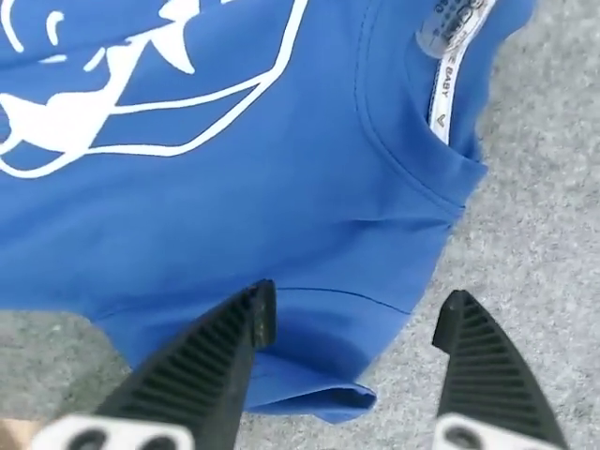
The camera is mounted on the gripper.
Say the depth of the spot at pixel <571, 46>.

Roughly 19.0 centimetres.

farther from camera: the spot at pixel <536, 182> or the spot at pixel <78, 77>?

The spot at pixel <536, 182>.

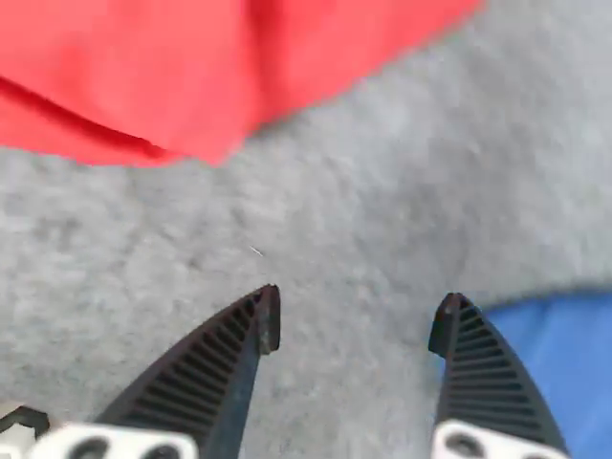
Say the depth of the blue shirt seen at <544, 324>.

Roughly 23.8 centimetres.

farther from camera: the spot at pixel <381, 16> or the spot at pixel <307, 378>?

The spot at pixel <307, 378>.

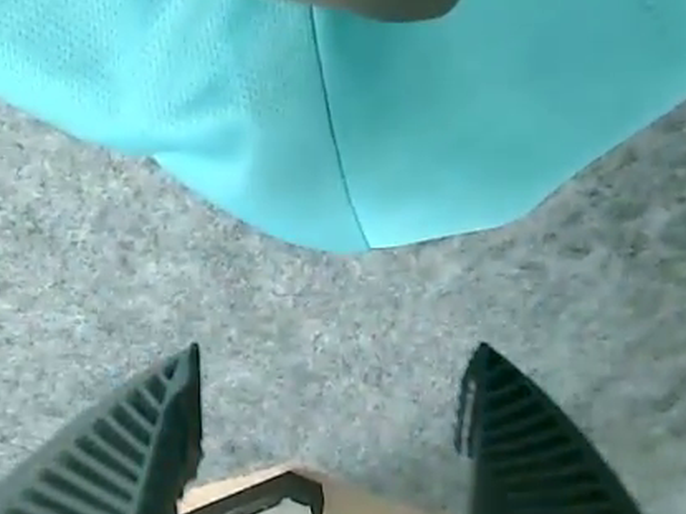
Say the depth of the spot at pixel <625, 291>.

Roughly 21.0 centimetres.

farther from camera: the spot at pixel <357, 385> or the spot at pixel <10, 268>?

The spot at pixel <357, 385>.

